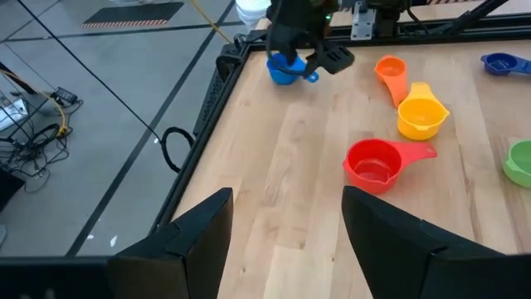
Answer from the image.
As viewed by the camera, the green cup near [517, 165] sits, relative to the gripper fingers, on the right.
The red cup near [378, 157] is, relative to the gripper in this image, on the right.
